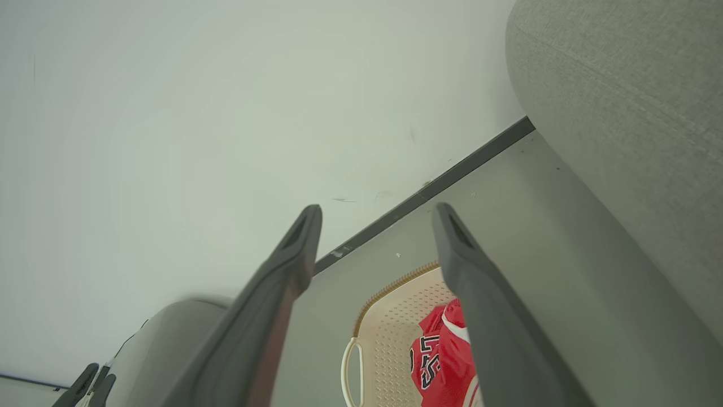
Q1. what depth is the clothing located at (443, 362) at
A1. 43.2 cm

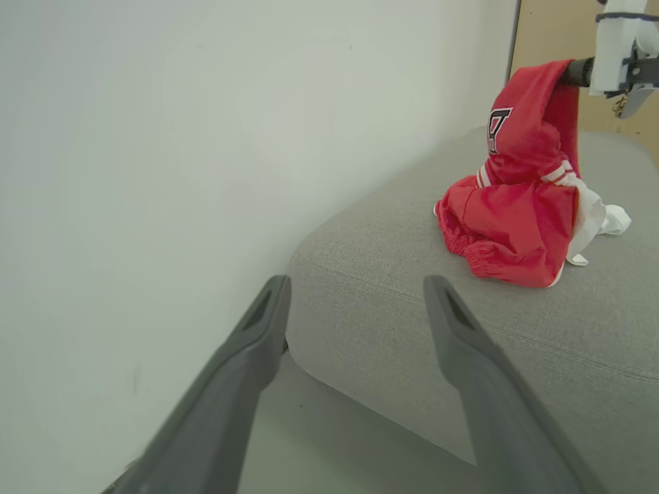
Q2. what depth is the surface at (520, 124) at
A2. 32.1 cm

